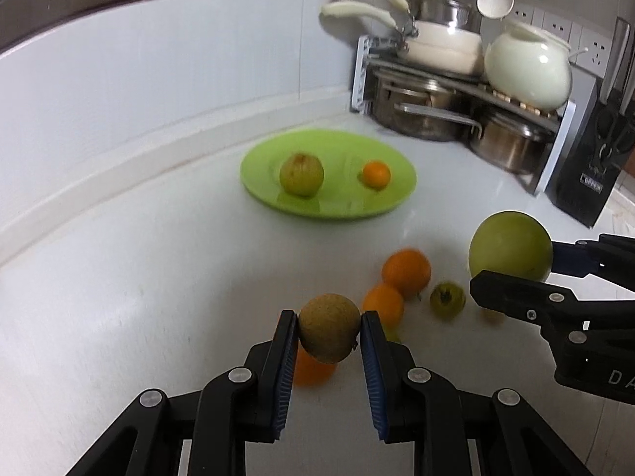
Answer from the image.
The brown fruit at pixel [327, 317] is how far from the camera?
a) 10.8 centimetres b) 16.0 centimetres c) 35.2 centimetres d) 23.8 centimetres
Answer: a)
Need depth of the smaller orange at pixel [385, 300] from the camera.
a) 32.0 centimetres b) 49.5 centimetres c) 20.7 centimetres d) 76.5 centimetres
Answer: c)
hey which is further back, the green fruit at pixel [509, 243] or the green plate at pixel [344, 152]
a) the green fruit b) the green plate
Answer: b)
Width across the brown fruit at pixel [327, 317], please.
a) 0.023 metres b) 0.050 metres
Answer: a)
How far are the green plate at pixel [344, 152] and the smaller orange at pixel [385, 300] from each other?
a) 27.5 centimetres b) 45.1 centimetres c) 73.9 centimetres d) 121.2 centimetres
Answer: a)
